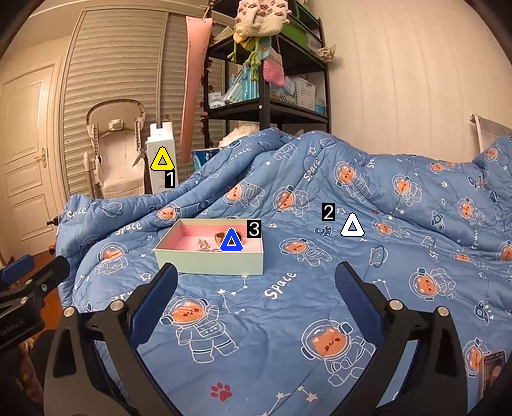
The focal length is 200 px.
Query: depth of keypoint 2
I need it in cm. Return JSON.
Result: {"result_cm": 48.3}
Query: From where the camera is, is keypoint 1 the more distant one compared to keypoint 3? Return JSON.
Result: {"result": true}
